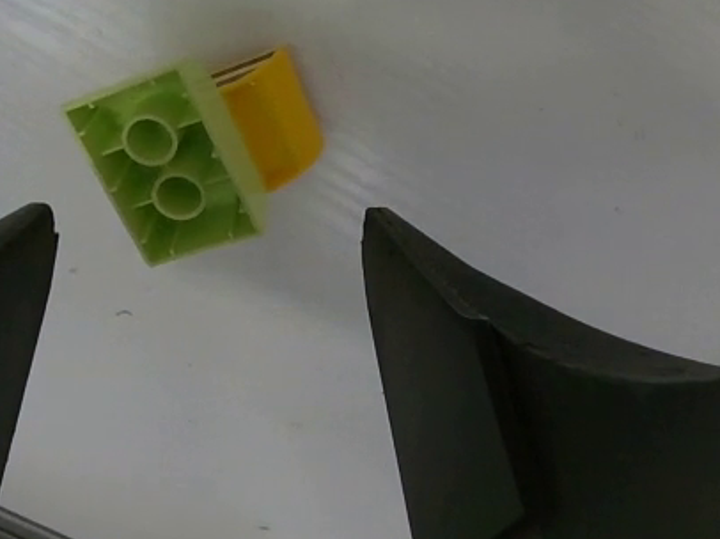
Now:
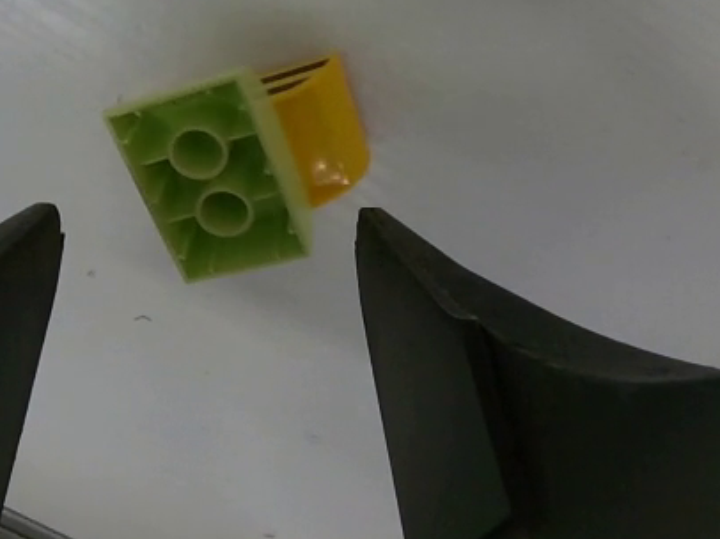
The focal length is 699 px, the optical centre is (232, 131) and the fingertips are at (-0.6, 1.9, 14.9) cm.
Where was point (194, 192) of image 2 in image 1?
[151, 179]
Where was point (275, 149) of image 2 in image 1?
[223, 135]
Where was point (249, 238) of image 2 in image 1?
[203, 220]
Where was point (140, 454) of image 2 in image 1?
[132, 449]
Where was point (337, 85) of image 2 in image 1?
[286, 75]
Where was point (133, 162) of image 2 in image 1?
[92, 152]
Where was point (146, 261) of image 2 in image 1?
[123, 251]
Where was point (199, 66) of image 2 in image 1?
[158, 65]
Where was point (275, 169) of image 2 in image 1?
[222, 153]
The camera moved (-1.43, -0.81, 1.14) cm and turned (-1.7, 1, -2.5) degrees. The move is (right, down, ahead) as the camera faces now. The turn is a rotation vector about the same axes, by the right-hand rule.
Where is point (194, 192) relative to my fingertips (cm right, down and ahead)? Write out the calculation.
In image 1: (151, 179)
Lens distortion: small
Without the rotation = (151, 179) rotated by (1.7, -1, 2.5) degrees = (137, 154)
Shift in x = 137 - 194 = -57 px
Pixels from centre = 137 - 232 = -95 px
Depth = (focal length * move right - pixels from centre * move ahead) / shift = (699 * (-1.43) - (-95) * 1.14) / (-57) = (-999.57 - (-108.3)) / (-57) = -891.27 / (-57) = 15.6 cm
Right of the camera = (x - centre x) * depth / focal length = (194 - 232) * 15.6 / 699 = -0.8 cm
Down from the camera = (y - centre y) * depth / focal length = (192 - 131) * 15.6 / 699 = 1.4 cm
From the fingertips = (right, down, depth) - fingertips = (-0.8, 1.4, 15.6) - (-0.6, 1.9, 14.9) = (-0.2, -0.5, 0.7) cm
Between the fingers? maybe
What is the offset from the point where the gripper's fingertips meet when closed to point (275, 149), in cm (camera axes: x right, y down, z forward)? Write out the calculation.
In image 1: (223, 135)
Lens distortion: small
Without the rotation = (223, 135) rotated by (1.7, -1, 2.5) degrees = (211, 114)
Shift in x = 211 - 275 = -64 px
Pixels from centre = 211 - 232 = -21 px
Depth = (focal length * move right - pixels from centre * move ahead) / shift = (699 * (-1.43) - (-21) * 1.14) / (-64) = (-999.57 - (-23.94)) / (-64) = -975.63 / (-64) = 15.2 cm
Right of the camera = (x - centre x) * depth / focal length = (275 - 232) * 15.2 / 699 = 0.9 cm
Down from the camera = (y - centre y) * depth / focal length = (149 - 131) * 15.2 / 699 = 0.4 cm
From the fingertips = (right, down, depth) - fingertips = (0.9, 0.4, 15.2) - (-0.6, 1.9, 14.9) = (1.5, -1.5, 0.3) cm
Between the fingers? maybe
